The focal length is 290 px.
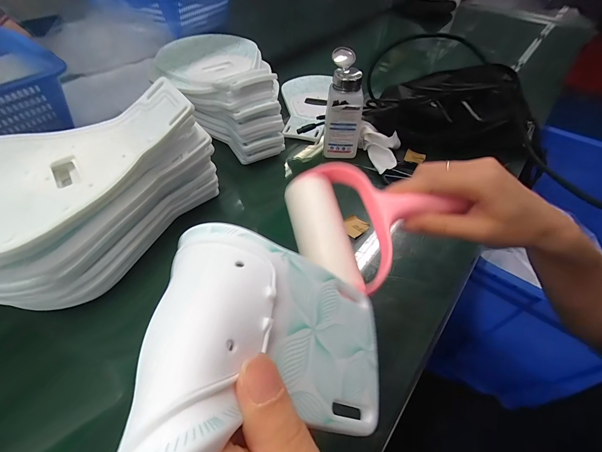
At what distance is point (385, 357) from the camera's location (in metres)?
0.285

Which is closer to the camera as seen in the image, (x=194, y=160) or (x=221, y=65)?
(x=194, y=160)

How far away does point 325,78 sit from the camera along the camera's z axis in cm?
66.3

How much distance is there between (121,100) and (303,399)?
676mm

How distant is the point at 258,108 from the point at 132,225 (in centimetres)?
22.6

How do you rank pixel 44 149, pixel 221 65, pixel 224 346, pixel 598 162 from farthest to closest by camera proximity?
pixel 598 162, pixel 221 65, pixel 44 149, pixel 224 346

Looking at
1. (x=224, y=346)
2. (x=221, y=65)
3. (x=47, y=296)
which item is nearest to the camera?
(x=224, y=346)

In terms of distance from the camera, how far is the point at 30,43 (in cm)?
49.3

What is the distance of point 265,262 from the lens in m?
0.129

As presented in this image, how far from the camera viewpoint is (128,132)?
11.96 inches

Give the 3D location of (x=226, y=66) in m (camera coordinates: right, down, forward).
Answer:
(-0.126, -0.270, 0.484)

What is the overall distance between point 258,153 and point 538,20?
1.313 meters

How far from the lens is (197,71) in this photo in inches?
18.59

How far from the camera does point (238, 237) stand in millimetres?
137

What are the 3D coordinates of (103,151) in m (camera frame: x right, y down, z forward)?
(-0.207, -0.078, 0.299)

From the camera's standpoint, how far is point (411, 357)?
0.936 feet

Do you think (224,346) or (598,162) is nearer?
(224,346)

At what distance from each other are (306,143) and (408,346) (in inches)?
14.37

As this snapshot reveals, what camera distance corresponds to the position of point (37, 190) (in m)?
0.266

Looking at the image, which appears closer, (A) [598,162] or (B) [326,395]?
(B) [326,395]

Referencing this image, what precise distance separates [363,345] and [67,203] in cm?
27.5

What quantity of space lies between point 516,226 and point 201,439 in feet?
0.778

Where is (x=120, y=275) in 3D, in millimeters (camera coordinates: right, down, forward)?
(-215, 59, 339)
